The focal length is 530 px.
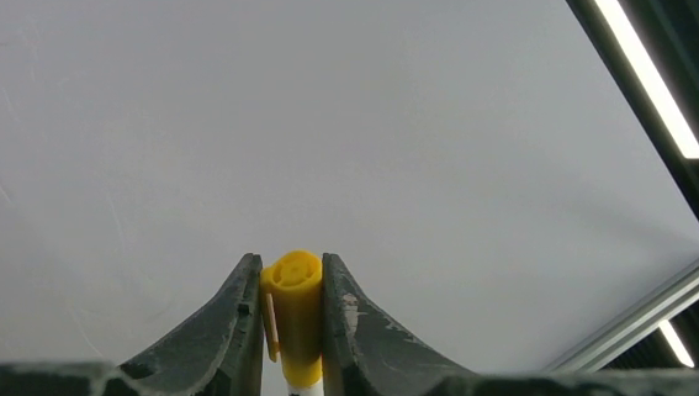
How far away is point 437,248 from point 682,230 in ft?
1.21

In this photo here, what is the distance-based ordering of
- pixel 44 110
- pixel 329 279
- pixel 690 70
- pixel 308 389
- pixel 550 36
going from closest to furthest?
pixel 329 279 → pixel 308 389 → pixel 44 110 → pixel 550 36 → pixel 690 70

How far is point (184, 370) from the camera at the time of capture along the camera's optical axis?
0.07 m

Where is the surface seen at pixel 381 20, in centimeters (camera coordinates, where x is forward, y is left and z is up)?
(71.9, -4.1, 23.7)

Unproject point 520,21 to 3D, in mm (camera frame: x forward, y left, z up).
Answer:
(751, -232, 241)

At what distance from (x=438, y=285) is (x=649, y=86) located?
2263 millimetres

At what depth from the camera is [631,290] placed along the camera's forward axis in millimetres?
815

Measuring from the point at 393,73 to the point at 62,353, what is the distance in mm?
587

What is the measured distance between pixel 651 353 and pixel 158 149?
170.00 inches

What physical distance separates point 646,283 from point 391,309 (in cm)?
38.2

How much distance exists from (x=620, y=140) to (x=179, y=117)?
616 millimetres

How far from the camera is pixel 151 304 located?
69.8 centimetres

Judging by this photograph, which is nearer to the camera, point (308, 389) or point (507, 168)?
point (308, 389)

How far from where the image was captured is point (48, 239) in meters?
0.67

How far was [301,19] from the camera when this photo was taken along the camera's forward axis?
0.70 metres

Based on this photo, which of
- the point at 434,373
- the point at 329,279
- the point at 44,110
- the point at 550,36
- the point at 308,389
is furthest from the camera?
the point at 550,36

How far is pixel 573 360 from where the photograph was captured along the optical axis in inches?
31.59

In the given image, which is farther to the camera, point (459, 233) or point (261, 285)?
point (459, 233)

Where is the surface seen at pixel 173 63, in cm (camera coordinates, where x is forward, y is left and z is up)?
(67.8, 23.1, 17.6)

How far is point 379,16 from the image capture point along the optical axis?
718 millimetres

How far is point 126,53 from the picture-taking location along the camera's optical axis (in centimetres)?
66.7

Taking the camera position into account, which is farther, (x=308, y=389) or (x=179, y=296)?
(x=179, y=296)

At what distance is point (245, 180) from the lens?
70.6 centimetres
